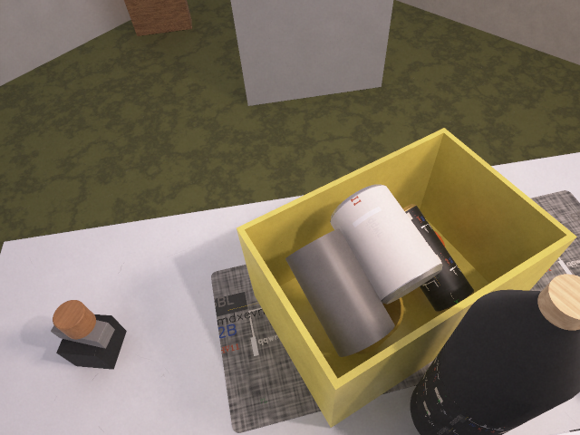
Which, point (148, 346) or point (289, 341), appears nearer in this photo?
point (289, 341)

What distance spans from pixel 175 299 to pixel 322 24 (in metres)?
1.786

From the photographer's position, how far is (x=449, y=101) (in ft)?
7.459

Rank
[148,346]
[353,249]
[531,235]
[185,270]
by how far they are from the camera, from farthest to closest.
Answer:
1. [185,270]
2. [148,346]
3. [531,235]
4. [353,249]

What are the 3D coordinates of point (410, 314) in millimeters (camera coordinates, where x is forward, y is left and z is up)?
(574, -163, -132)

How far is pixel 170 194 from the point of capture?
6.516 feet

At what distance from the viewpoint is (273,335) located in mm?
570

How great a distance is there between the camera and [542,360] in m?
0.274

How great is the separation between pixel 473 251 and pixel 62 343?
558 millimetres

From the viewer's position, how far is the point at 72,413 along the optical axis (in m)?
0.526

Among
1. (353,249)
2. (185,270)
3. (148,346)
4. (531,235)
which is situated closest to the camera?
(353,249)

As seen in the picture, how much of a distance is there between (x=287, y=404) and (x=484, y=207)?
348 millimetres

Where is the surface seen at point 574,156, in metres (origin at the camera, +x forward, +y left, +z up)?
(0.733, -0.494, 0.106)

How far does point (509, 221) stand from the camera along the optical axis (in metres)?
0.507

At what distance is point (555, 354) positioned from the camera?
27.0 centimetres

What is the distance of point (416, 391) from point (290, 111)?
1979mm

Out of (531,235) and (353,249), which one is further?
(531,235)

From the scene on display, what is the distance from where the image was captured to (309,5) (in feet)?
6.373

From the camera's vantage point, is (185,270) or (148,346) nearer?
(148,346)

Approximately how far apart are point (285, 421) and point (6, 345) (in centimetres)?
39.9

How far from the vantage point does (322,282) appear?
16.11 inches

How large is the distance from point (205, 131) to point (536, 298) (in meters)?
2.115

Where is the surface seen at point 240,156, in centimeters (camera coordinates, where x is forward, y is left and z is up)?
(211.1, 24.7, 30.6)
